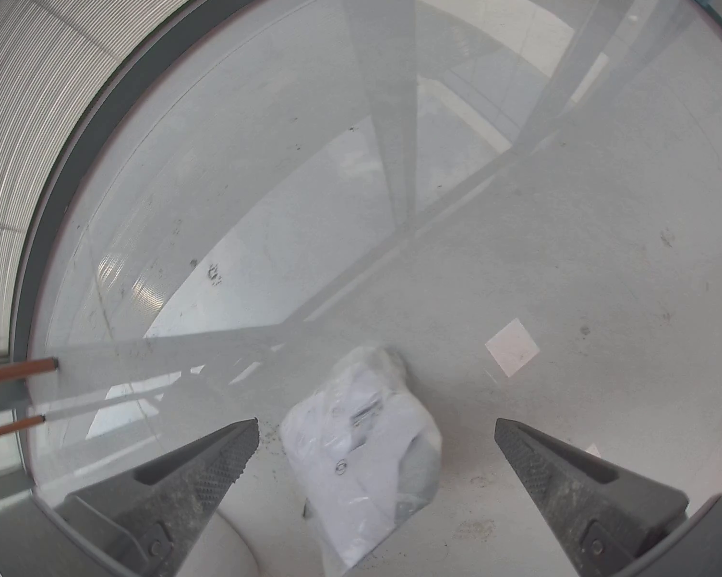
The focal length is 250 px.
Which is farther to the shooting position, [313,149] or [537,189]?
[313,149]

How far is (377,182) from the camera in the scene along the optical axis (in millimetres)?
195

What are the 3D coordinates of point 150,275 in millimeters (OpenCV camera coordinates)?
(-236, -18, 234)

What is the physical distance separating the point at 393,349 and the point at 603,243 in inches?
7.68

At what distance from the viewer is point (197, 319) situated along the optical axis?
21.4 centimetres

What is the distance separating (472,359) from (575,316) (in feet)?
0.297

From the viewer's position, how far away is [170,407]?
21.1 centimetres

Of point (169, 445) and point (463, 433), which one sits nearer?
point (463, 433)

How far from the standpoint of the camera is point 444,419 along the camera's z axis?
16.2 cm

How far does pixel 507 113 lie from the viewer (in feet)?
0.587

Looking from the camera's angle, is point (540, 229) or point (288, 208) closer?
point (540, 229)

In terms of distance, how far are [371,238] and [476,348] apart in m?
0.113

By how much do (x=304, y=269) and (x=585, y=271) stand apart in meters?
0.226

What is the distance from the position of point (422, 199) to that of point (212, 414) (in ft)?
0.870

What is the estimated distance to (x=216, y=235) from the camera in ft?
0.724

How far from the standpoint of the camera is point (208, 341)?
20.9 cm

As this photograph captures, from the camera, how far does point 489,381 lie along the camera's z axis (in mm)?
159

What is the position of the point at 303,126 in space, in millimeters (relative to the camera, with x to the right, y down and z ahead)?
(-57, -156, 217)

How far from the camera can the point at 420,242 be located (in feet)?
0.596

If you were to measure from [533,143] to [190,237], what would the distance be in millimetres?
334

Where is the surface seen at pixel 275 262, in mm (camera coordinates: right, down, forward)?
(-72, -22, 204)
